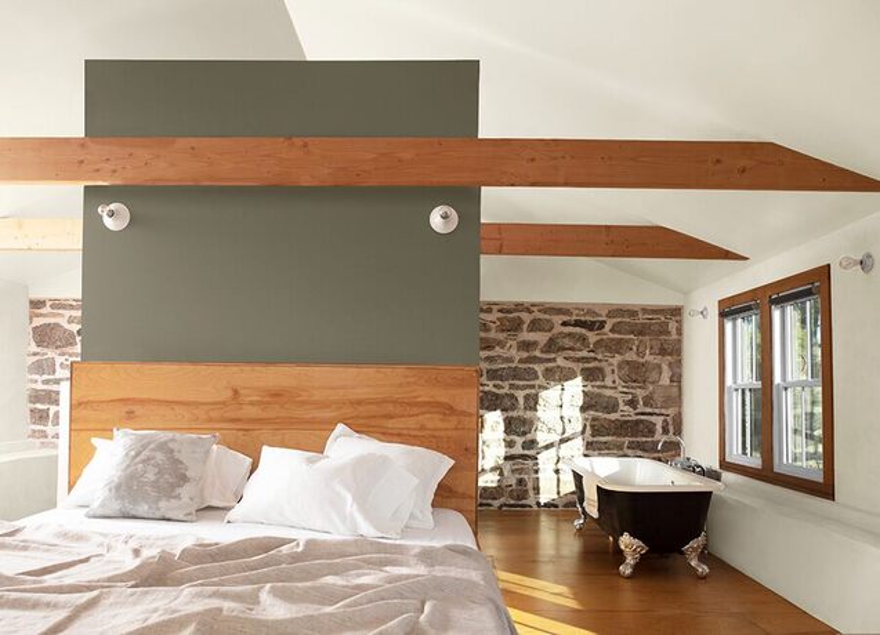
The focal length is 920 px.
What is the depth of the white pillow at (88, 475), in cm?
432.0
